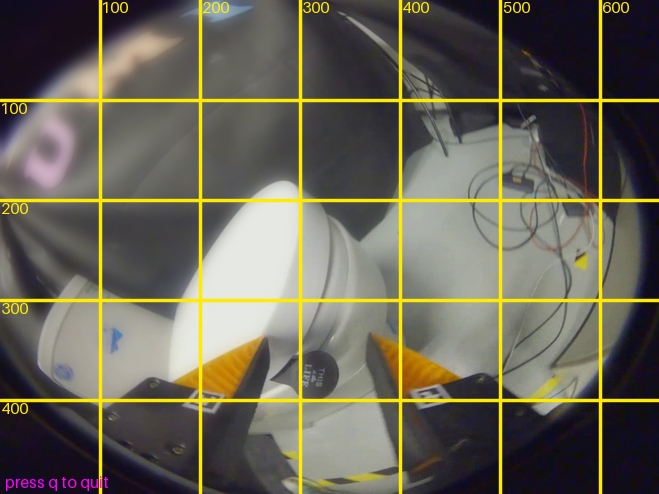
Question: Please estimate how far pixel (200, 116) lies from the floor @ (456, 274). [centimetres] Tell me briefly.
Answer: Best guess: 82.3 cm.

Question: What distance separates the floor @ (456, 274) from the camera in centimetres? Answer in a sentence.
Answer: I'd say 49.7 cm.

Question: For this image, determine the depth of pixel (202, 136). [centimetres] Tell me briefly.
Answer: About 47.1 cm.

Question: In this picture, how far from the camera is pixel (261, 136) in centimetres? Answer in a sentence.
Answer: I'd say 53.2 cm.

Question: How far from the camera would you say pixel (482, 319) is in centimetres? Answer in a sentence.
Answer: I'd estimate 38.6 cm.

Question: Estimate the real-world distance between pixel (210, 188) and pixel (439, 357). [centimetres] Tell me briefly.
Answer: Somewhere around 76.9 cm.

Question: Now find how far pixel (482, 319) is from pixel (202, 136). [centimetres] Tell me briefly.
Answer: Estimated: 86.2 cm.

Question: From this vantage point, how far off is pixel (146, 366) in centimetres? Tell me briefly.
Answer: Around 26.1 cm.

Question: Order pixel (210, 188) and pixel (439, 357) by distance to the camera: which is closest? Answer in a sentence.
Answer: That's pixel (439, 357).

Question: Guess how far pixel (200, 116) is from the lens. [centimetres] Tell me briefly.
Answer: Depth: 43.4 cm.

